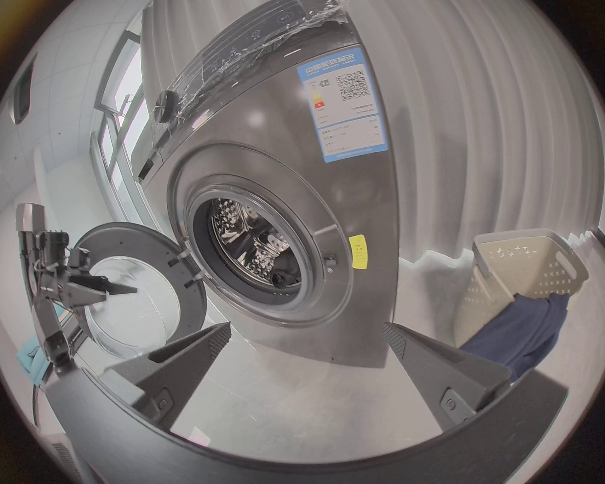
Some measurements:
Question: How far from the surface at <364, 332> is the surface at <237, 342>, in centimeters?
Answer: 62.7

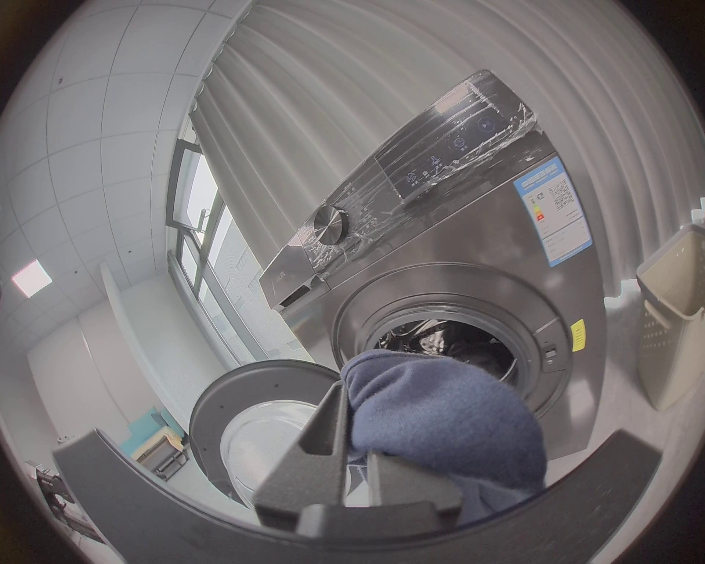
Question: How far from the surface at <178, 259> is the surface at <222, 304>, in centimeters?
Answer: 173.1

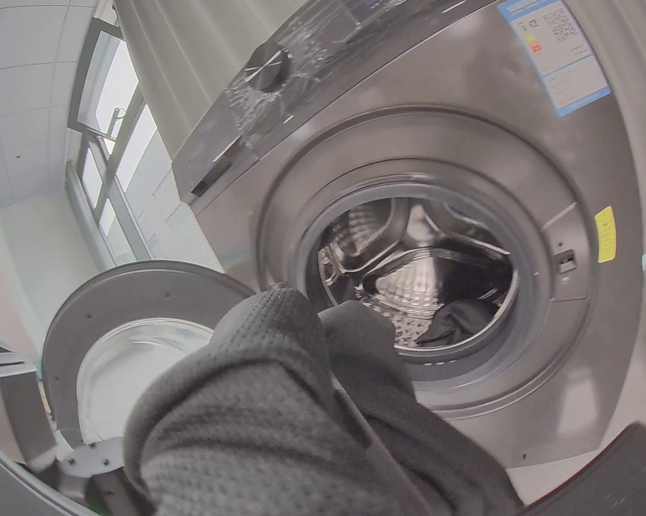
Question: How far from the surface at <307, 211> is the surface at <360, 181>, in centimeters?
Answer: 8.2

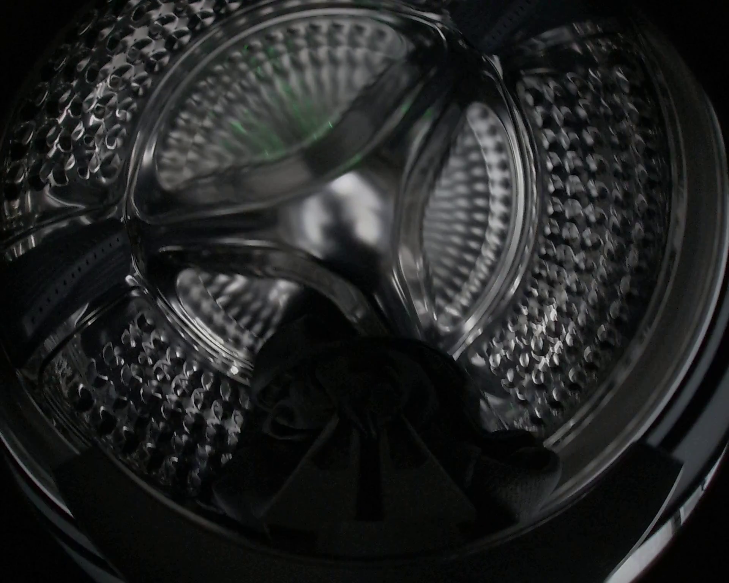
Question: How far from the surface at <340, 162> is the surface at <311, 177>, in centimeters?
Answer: 2.6

